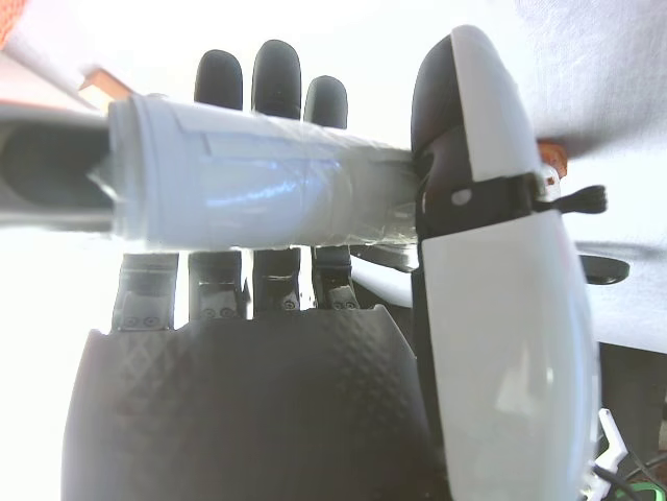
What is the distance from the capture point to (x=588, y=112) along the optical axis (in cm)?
14.6

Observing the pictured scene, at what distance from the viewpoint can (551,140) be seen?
0.169 metres

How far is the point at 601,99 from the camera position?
0.137 metres

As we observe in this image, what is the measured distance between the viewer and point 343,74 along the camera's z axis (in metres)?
0.171

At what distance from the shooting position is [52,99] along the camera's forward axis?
0.267 m

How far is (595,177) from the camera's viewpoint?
18.4cm

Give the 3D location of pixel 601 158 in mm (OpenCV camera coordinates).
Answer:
(141, -59, 169)

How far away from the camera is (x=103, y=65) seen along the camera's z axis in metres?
0.219

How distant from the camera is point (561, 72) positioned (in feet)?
0.434

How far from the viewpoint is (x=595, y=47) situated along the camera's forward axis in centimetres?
11.8
